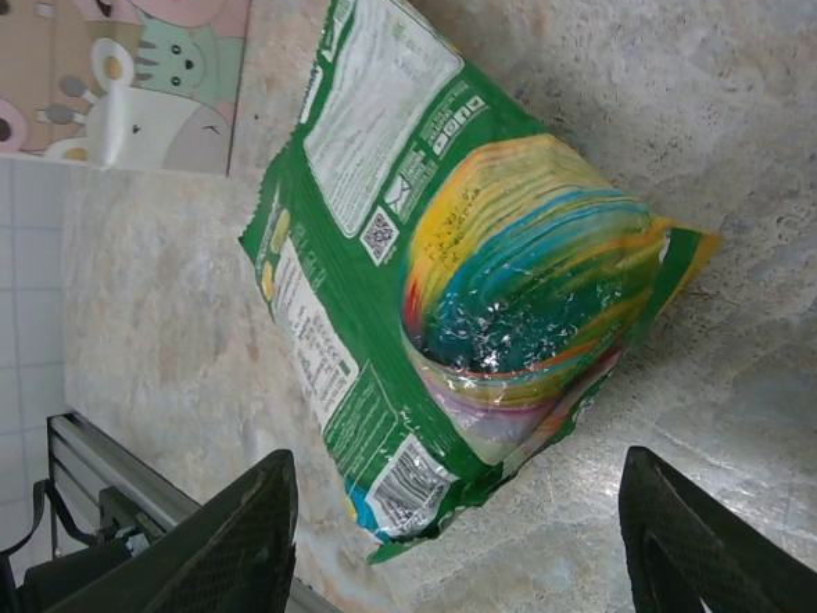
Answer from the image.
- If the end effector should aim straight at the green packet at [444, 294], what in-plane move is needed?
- 0.4 centimeters to the left; 1.6 centimeters up
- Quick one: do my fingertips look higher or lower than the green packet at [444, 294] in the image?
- lower
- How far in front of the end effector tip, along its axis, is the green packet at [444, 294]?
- 3.9 centimeters
